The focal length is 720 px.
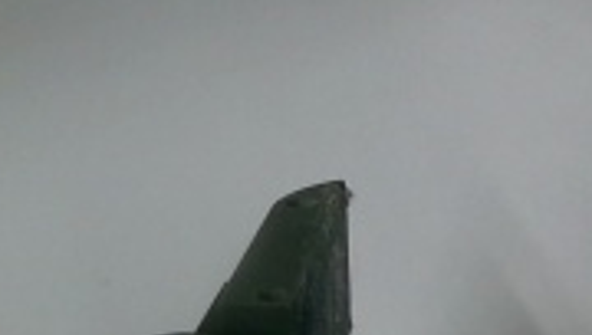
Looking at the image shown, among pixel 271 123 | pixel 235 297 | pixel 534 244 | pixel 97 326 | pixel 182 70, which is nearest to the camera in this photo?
pixel 235 297

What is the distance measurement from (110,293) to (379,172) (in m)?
0.070

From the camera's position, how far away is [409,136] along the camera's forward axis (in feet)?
0.589

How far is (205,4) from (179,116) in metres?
0.047

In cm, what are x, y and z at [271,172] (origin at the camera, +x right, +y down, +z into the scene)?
(-0.5, 0.1, 18.7)

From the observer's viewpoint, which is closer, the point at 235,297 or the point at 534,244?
the point at 235,297

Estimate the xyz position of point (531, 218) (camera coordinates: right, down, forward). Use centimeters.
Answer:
(5.3, 1.1, 15.4)

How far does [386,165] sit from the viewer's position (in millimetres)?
176

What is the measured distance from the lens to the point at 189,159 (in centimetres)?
19.8

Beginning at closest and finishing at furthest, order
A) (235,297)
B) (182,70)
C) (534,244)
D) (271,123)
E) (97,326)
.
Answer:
(235,297)
(534,244)
(97,326)
(271,123)
(182,70)

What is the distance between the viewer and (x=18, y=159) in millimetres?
219

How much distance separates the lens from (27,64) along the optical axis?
0.245m

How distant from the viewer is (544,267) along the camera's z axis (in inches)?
5.75

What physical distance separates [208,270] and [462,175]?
0.064 metres

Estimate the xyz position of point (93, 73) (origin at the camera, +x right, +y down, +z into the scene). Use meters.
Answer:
(-0.059, -0.028, 0.232)

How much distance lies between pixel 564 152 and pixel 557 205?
0.015m

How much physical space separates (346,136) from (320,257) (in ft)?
0.327

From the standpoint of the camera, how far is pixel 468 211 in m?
0.161

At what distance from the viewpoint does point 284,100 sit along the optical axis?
201mm

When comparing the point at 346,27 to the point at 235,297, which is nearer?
the point at 235,297

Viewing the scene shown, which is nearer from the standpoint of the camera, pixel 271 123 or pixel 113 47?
pixel 271 123

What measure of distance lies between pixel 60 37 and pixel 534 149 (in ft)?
0.523

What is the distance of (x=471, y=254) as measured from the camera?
0.154m
